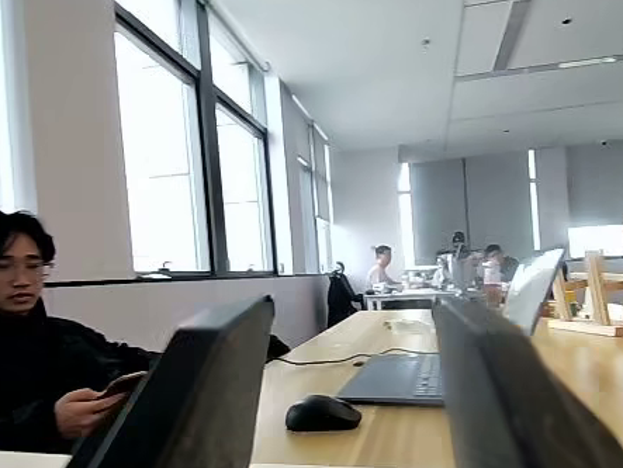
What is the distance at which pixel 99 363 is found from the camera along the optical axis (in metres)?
0.99

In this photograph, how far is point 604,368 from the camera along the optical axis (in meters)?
0.66

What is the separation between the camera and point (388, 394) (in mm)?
574

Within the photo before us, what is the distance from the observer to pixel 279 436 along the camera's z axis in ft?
1.64

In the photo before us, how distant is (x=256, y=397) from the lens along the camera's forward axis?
0.286 feet

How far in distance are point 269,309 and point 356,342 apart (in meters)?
0.95

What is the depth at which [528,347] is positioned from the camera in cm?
6.5

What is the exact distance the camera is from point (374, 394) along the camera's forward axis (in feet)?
1.91

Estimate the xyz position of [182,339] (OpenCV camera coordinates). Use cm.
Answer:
(-2.1, 1.7, 7.0)

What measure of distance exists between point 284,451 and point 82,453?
0.45 metres

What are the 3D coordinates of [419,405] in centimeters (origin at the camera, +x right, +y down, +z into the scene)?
(14.5, 23.1, 54.8)

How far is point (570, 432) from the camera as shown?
0.05 meters

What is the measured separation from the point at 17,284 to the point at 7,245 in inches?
3.25

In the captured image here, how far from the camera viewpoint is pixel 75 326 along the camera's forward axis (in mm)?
1026

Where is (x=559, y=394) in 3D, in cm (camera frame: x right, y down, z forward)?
(3.5, 2.3, 5.8)
